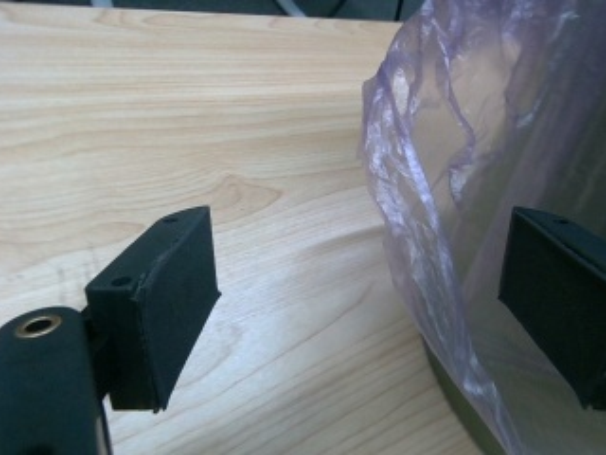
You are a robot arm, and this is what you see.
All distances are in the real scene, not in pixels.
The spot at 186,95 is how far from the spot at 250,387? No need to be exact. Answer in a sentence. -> From the spot at 250,387 to the spot at 186,95 it is 17 cm.
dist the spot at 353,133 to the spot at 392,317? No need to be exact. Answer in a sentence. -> The distance of the spot at 353,133 from the spot at 392,317 is about 13 cm.
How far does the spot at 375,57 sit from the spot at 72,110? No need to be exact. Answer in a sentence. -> The spot at 72,110 and the spot at 375,57 are 23 cm apart.
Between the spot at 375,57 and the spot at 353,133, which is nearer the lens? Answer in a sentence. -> In the depth comparison of the spot at 353,133 and the spot at 375,57, the closer one is the spot at 353,133.
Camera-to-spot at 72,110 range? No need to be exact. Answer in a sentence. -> The spot at 72,110 has a depth from the camera of 21 cm.
